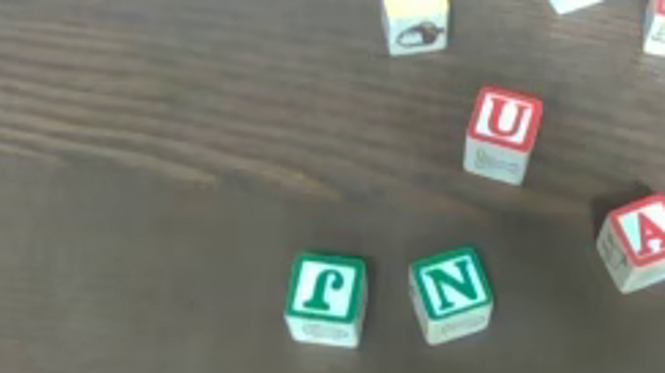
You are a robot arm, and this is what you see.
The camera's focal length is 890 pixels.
[request] Along the viewing direction, how far away is the green-lettered cube at <325, 300>, in cm?
[reply] 37.2 cm
[request] Determine the physical width of the green-lettered cube at <325, 300>. Report lengths in cm.
[reply] 3.1 cm
